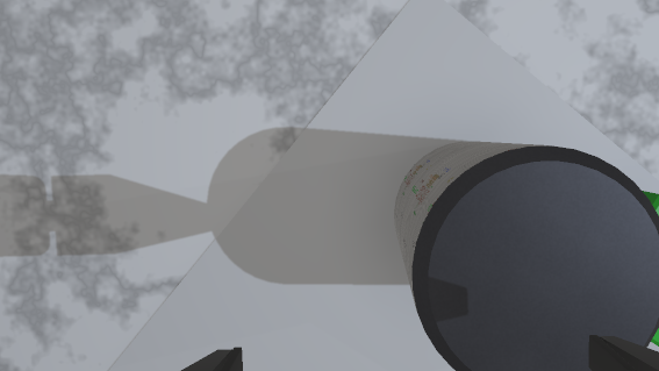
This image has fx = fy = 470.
### how far left-right is the spot at (345,66) relative to the hand
In cm, please.
2.0cm left

### Operator check: the can at (529,263) left or right of TCP?
Right

### Camera distance of the can at (529,263) in cm?
12.9cm

### If the gripper moves 28cm in the direction it points, is it still short of the spot at (345,66), or not?
Nope

